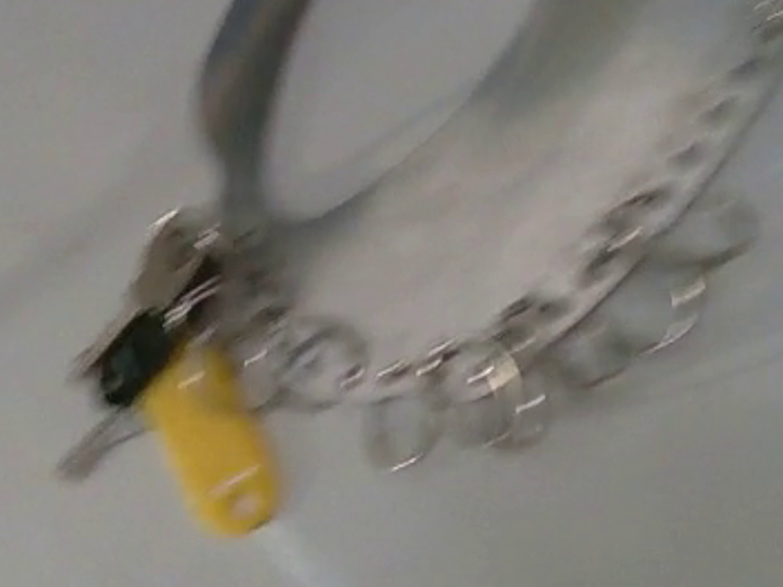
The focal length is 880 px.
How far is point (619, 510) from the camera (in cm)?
16.6
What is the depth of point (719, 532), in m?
0.159
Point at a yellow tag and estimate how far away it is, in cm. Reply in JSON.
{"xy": [210, 434], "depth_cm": 20.4}
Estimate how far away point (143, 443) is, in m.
0.216
